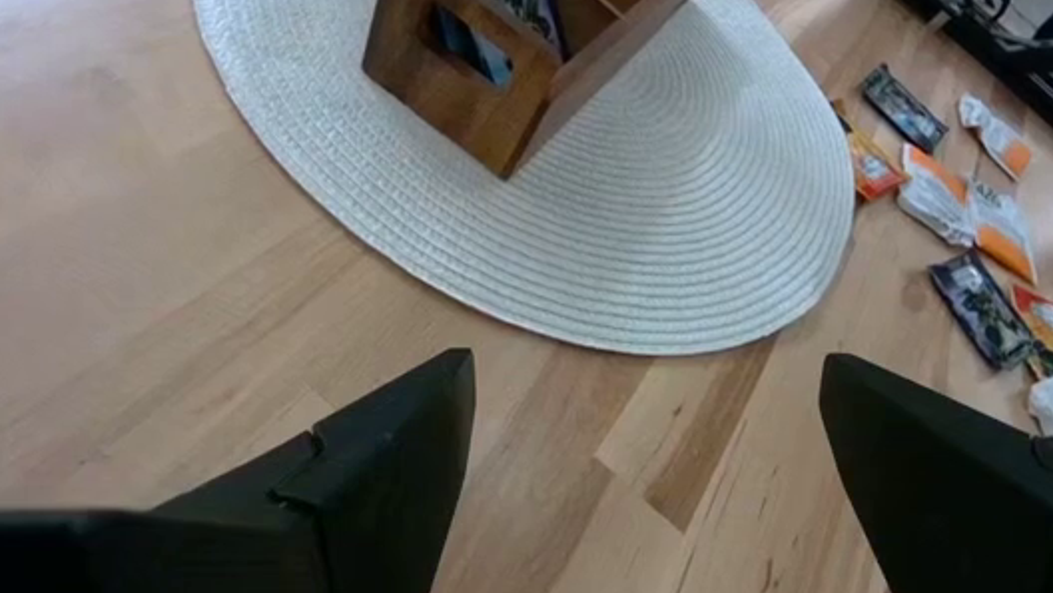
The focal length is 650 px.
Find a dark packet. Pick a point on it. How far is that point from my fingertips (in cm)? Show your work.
Where the fingertips would meet: pixel (663, 387), depth ≈ 11.0 cm
Dark packet: pixel (994, 328), depth ≈ 39.8 cm
Ahead = object depth - fingertip depth = 39.8 - 11.0 = 28.8 cm
Right of the fingertips ≈ 23.2 cm
Down from the fingertips ≈ 1.5 cm
Total distance = √(ahead² + right² + down²) = √(28.8² + 23.2² + 1.5²) = 37.0 cm
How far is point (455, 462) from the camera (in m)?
0.10
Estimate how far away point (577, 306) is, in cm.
26.7
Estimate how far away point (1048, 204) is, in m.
0.56
